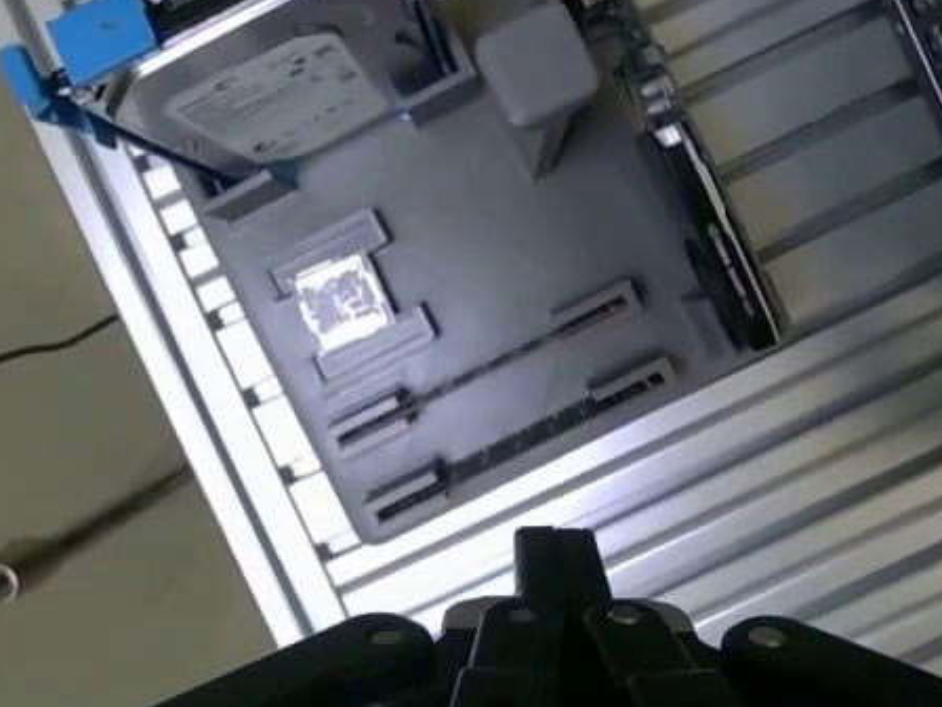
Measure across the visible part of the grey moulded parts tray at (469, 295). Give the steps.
True size ~ 16.9 cm
Edges: (394, 116), (563, 453)
Size in pixels = sqrt((563 - 394)**2 + (453 - 116)**2) = 377 px
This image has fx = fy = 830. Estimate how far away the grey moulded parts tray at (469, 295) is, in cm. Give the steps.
Distance from the camera = focal length * true size / size in pixels = 830 * 16.9 / 377 = 37.2 cm
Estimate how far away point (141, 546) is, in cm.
119.8
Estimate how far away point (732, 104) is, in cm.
37.6
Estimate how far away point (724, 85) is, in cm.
37.6
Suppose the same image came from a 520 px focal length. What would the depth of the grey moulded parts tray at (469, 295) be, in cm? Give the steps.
Distance from the camera = focal length * true size / size in pixels = 520 * 16.9 / 377 = 23.3 cm
